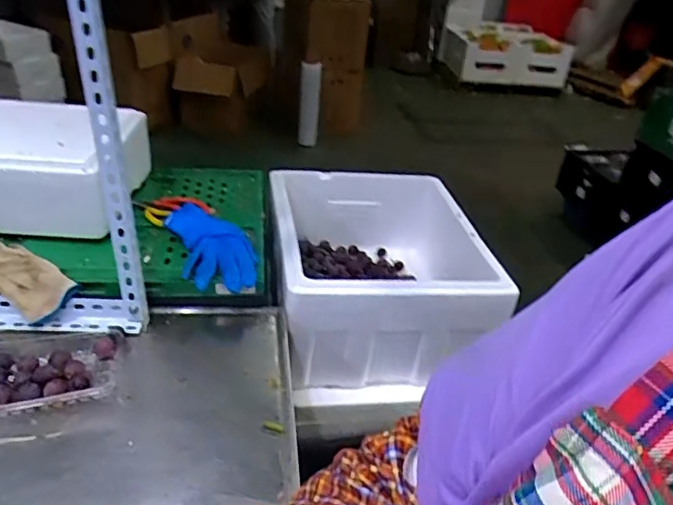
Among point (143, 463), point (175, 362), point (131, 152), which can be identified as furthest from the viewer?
point (131, 152)

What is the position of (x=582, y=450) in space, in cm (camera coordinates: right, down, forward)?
(7.9, 6.4, 17.5)

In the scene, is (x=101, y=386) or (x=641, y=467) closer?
(x=641, y=467)

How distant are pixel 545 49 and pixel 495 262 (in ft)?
4.94

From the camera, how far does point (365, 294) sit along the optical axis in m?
0.80

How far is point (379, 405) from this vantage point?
0.89 meters

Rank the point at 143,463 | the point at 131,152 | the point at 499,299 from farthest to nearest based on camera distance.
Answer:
the point at 131,152, the point at 499,299, the point at 143,463

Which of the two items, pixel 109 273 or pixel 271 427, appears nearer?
pixel 271 427

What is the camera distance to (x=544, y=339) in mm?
217

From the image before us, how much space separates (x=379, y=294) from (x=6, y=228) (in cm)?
58.6

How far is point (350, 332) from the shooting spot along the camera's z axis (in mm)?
830

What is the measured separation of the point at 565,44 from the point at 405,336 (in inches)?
67.15

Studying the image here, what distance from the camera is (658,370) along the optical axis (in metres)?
0.17

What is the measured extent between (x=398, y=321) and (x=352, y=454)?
519 mm

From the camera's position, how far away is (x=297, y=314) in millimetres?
809

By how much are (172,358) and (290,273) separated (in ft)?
0.69

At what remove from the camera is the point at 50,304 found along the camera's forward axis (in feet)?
2.44

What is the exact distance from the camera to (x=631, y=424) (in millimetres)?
166

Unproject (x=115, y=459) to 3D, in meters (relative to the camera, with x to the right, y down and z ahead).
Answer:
(-0.237, 0.222, 0.584)

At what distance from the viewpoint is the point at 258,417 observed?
0.64 meters

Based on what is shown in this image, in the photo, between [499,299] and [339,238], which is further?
[339,238]

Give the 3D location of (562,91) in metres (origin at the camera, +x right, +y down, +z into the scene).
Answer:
(0.962, -0.685, 2.313)

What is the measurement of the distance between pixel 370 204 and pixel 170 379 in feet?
1.87
